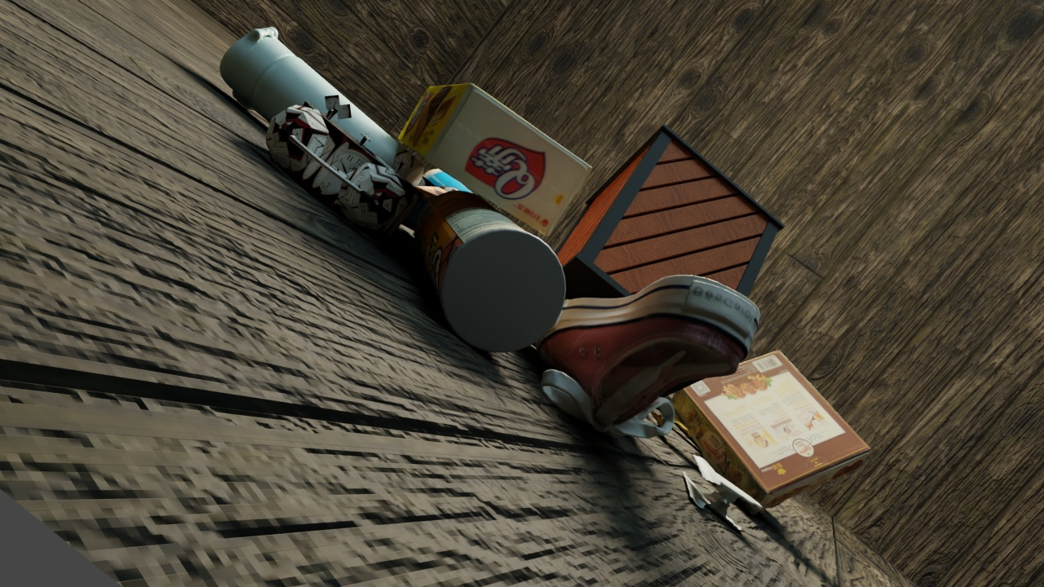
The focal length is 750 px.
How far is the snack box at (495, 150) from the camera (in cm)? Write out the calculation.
Opposite edges: (417, 104), (569, 206)
True size across the line of sight ~ 15.3 cm
Apparent size = sqrt((569 - 417)**2 + (206 - 104)**2) = 183 px
Depth = focal length * true size / apparent size = 750 * 15.3 / 183 = 62.7 cm
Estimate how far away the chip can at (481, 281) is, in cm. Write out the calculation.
Opposite edges: (479, 197), (479, 349)
True size across the line of sight ~ 11.0 cm
Apparent size = 349 - 197 = 152 px
Depth = focal length * true size / apparent size = 750 * 11.0 / 152 = 54.3 cm
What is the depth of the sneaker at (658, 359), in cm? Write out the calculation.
Opposite edges: (537, 345), (752, 345)
True size across the line of sight ~ 14.4 cm
Apparent size = 752 - 537 = 215 px
Depth = focal length * true size / apparent size = 750 * 14.4 / 215 = 50.2 cm
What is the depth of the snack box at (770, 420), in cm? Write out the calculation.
Opposite edges: (673, 396), (869, 451)
True size across the line of sight ~ 21.1 cm
Apparent size = sqrt((869 - 673)**2 + (451 - 396)**2) = 204 px
Depth = focal length * true size / apparent size = 750 * 21.1 / 204 = 77.6 cm
